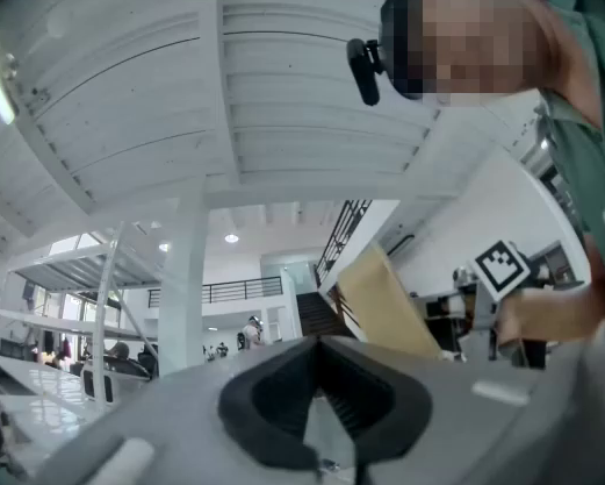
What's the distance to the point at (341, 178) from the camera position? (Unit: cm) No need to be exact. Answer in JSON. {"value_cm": 189}
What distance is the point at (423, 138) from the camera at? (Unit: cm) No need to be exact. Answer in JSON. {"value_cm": 165}
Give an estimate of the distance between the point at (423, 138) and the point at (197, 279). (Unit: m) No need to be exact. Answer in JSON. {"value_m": 2.73}
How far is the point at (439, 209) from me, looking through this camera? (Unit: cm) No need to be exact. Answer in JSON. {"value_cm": 287}
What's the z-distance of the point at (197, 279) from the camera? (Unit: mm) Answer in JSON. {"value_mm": 1281}
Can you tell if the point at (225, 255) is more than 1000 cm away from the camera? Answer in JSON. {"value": false}
